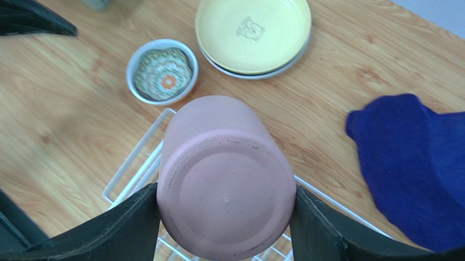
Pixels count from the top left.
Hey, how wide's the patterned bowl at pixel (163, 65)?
I'd put it at 4.6 inches.
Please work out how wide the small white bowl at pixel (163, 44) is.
Maybe 4.6 inches.
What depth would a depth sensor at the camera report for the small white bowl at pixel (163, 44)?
About 19.5 inches.
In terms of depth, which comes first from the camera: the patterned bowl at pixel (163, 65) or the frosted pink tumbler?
It's the frosted pink tumbler.
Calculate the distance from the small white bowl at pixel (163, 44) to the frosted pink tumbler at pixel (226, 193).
Roughly 17.2 inches in a straight line.
